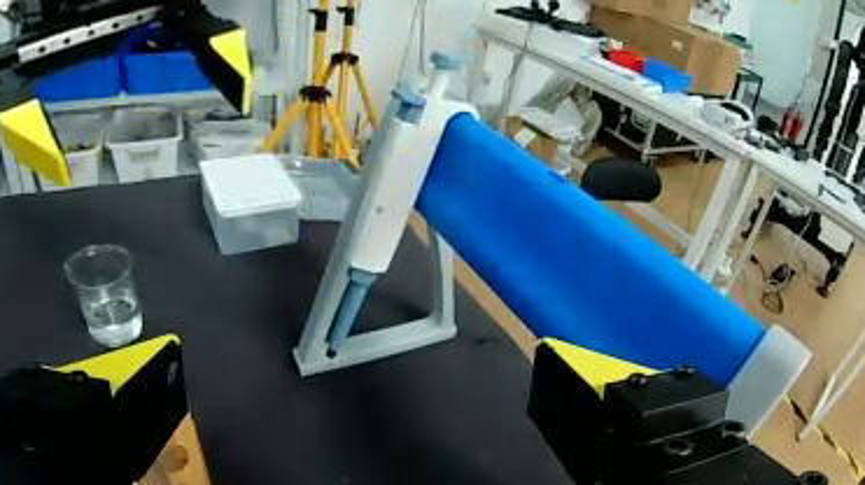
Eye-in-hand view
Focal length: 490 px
* **the white box at pixel [250, 199] width estimate:** 11.4 centimetres
